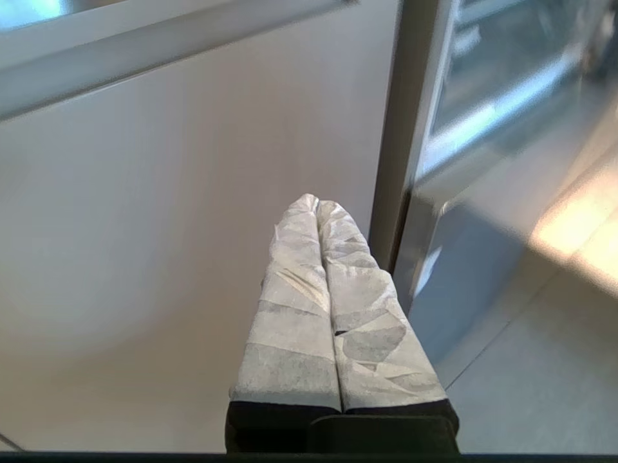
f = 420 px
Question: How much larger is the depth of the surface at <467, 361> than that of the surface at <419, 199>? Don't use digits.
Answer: Sixty-seven centimetres.

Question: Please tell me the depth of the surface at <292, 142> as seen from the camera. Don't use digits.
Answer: Forty-four centimetres.

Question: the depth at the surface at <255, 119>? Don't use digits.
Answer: Thirty-eight centimetres.

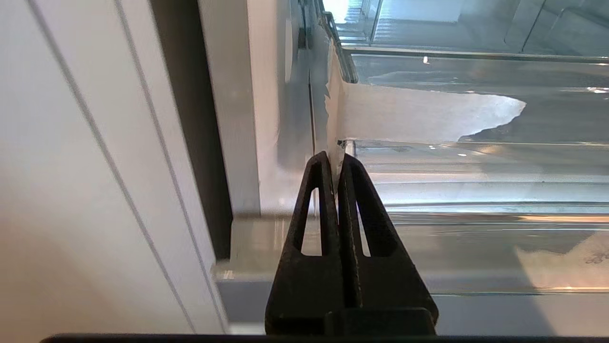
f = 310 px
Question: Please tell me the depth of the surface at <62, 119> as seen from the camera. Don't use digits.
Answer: Twenty-five centimetres.

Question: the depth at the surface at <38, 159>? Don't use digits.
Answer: Twenty-eight centimetres.

